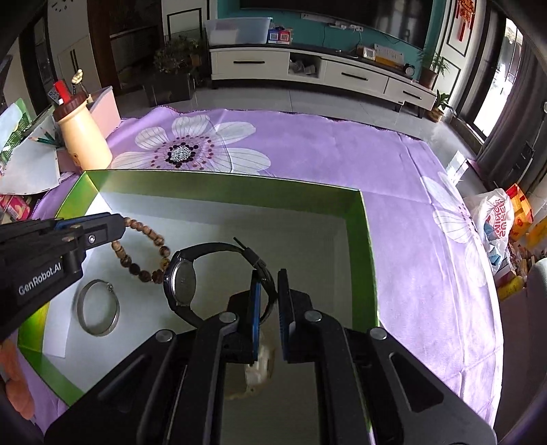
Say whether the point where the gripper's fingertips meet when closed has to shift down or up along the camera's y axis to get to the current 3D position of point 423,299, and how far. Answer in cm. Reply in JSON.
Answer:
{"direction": "down", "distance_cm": 4.7}

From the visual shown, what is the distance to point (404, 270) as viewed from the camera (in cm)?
19.2

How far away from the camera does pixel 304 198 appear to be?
6.49 inches

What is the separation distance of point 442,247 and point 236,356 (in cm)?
28.5

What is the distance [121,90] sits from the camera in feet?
5.319

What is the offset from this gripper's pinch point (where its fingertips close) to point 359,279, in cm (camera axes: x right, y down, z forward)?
(5.9, 0.2, 0.1)

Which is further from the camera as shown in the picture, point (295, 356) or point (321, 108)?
point (321, 108)

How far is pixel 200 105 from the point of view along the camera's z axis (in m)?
1.282

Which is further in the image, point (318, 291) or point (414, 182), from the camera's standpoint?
point (414, 182)

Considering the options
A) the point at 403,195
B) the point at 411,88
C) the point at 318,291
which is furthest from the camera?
the point at 411,88

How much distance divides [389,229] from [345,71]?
1636 millimetres

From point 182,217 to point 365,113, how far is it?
5.454 feet

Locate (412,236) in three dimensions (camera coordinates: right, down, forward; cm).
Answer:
(17.6, 1.7, 21.8)

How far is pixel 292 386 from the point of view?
129 mm

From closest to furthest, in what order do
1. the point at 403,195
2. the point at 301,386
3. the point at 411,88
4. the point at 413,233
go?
the point at 301,386 → the point at 413,233 → the point at 403,195 → the point at 411,88

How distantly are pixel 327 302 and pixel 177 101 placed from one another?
170.5cm

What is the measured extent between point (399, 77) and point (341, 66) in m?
0.540

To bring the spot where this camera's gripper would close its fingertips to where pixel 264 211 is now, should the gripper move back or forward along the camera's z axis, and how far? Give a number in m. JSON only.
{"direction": "forward", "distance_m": 0.054}

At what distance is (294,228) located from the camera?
0.199 meters

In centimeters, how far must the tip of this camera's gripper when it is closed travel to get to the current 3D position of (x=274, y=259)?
6.3

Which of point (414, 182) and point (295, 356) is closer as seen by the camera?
point (295, 356)

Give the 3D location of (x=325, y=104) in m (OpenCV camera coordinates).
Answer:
(0.411, -0.879, 1.359)

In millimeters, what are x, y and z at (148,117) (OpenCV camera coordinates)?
(-243, -210, 331)

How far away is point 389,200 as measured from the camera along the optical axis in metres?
0.249

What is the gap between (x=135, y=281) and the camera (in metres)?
0.169

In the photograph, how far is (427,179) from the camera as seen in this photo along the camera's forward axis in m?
0.286

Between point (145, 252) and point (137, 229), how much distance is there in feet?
0.096
